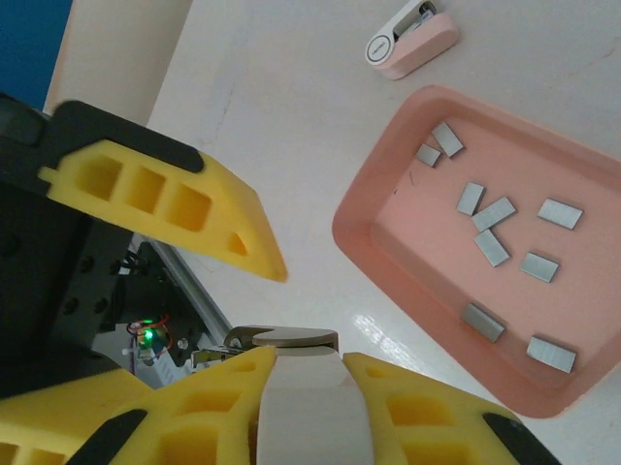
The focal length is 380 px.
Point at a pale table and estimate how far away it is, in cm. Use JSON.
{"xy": [292, 97], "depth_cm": 39.8}
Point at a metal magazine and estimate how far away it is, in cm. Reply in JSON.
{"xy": [300, 418], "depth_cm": 5.4}
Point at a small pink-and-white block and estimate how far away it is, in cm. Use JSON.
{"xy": [413, 40], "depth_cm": 28.1}
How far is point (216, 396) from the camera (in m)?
0.070
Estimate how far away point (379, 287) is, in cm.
25.4
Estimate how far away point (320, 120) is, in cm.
36.8
